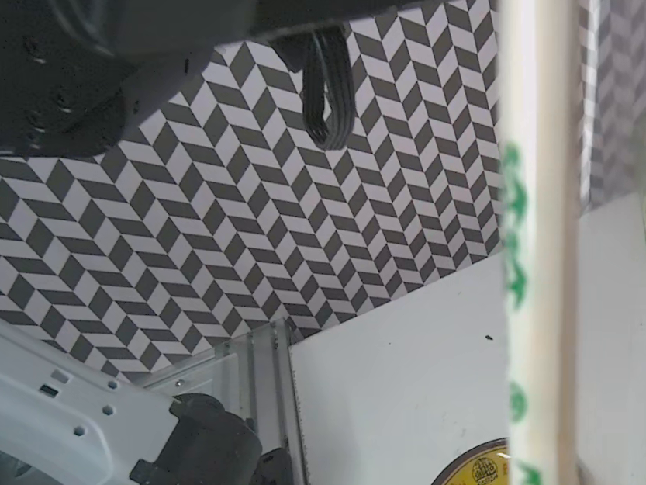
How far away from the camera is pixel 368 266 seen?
69.8 cm

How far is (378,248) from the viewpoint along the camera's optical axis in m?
0.69

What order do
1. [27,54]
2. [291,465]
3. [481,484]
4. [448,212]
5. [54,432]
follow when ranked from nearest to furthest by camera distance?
[27,54] → [54,432] → [481,484] → [291,465] → [448,212]

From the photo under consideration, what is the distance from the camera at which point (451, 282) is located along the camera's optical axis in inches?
25.87

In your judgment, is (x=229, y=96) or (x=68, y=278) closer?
(x=229, y=96)

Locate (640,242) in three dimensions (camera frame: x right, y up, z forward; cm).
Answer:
(35.2, 0.9, 52.7)

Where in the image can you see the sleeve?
[530,346]

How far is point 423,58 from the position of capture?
592 millimetres

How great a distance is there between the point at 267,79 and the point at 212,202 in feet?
0.45

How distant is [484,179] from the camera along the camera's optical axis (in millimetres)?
656

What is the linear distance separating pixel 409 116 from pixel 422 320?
0.22 m

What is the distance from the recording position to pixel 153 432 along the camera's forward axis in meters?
0.39

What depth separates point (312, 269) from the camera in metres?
0.69

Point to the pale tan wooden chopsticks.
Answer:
[557, 105]

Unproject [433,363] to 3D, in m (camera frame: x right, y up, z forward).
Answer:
(0.116, -0.121, 0.557)

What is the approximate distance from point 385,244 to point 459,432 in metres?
0.27

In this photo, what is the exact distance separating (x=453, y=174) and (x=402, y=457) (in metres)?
0.33

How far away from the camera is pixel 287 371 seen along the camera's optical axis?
63.5 cm

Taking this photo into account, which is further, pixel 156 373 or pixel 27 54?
pixel 156 373
